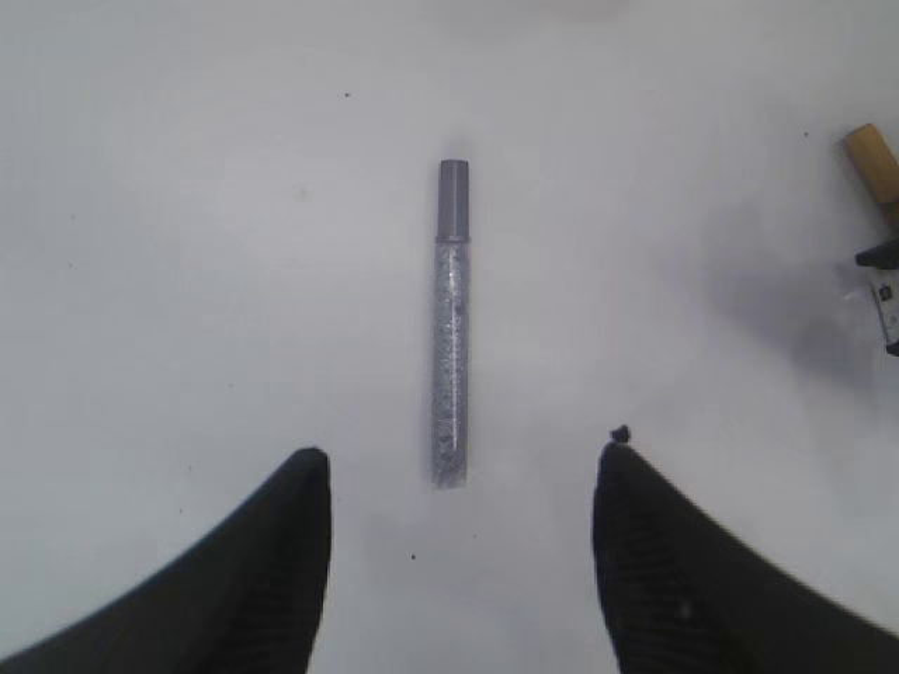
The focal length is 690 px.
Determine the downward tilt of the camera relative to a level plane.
84 degrees.
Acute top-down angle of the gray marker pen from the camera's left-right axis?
90 degrees.
